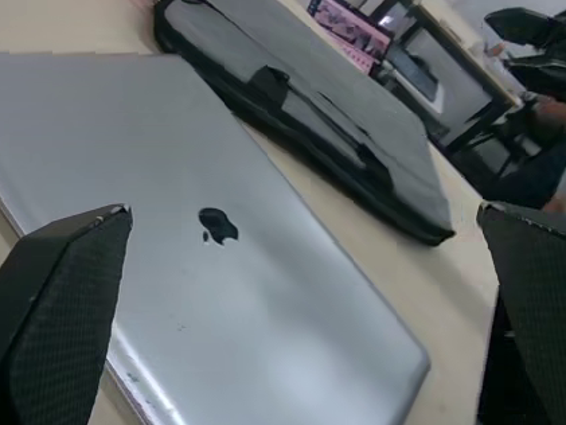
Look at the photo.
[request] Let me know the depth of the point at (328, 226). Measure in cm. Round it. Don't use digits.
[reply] forty-three centimetres
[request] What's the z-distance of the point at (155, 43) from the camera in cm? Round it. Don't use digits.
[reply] forty-three centimetres
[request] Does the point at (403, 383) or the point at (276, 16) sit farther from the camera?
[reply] the point at (276, 16)
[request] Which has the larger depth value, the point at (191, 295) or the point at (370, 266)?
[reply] the point at (370, 266)
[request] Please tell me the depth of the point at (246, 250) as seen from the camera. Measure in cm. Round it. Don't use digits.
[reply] thirty-four centimetres
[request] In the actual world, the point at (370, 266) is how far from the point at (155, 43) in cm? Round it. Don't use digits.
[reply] twenty-five centimetres
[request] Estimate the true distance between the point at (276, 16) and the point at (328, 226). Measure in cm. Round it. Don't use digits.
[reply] thirty centimetres
